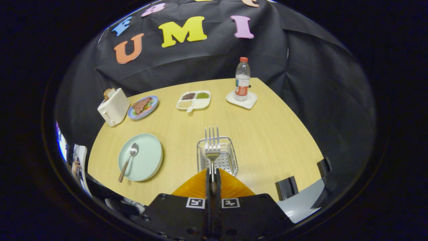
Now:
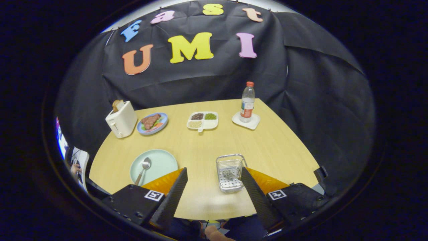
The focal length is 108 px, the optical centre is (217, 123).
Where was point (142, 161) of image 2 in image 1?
[129, 147]
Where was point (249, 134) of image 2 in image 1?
[244, 113]
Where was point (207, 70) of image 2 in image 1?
[201, 50]
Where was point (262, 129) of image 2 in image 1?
[259, 109]
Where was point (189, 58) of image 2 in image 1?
[181, 41]
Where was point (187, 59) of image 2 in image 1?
[179, 41]
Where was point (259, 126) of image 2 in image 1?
[256, 105]
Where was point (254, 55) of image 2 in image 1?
[251, 36]
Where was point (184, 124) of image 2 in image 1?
[174, 104]
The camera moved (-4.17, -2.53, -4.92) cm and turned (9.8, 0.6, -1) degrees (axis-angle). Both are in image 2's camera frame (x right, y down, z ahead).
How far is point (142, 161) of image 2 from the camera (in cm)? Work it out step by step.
In image 1: (129, 147)
Lens distortion: too large to triangulate
Depth ≈ 33.3 cm
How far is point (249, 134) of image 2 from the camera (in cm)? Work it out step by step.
In image 1: (244, 113)
Lens distortion: small
Corrected for the turn = (244, 113) rotated by (-9.8, -0.6, 1) degrees = (243, 132)
Parallax in x = 243 − 249 = -6 px, too small to triangulate
Depth ≈ 47.7 cm
